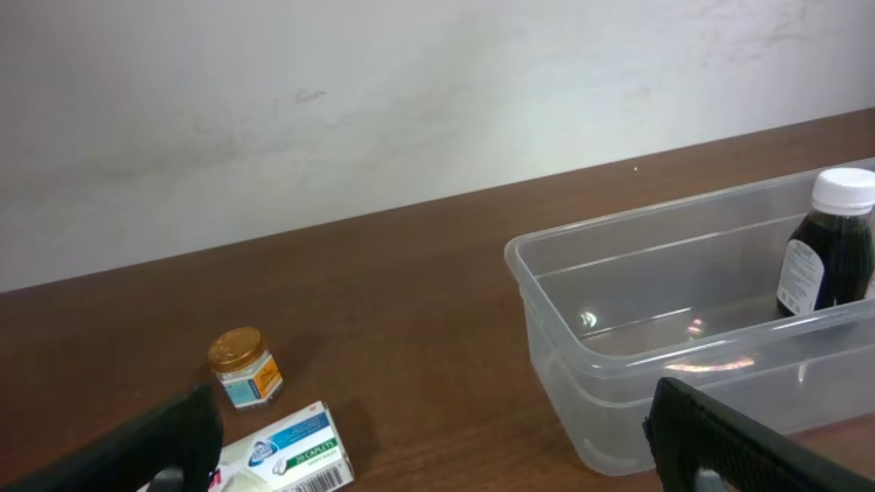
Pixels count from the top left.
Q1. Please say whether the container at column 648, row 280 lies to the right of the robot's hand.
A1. Yep.

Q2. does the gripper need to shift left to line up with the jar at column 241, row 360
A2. Yep.

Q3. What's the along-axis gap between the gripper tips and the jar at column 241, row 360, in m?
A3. About 0.175 m, forward only.

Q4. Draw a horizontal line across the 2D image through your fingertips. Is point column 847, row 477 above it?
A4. Nope.

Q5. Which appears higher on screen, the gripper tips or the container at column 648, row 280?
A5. The container at column 648, row 280 is higher in the shot.

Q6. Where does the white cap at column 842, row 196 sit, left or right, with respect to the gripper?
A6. Should be right.

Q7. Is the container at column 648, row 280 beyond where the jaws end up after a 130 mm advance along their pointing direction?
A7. Yep.

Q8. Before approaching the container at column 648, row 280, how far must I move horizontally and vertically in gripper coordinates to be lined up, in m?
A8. It's 0.158 m to the right and 0.098 m down.

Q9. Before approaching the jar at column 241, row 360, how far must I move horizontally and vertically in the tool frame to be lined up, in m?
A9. Aligning the claw with the jar at column 241, row 360 in the gripper's own frame takes 0.140 m to the left and 0.138 m down.

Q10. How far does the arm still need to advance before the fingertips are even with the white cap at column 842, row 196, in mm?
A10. It's 186 mm.

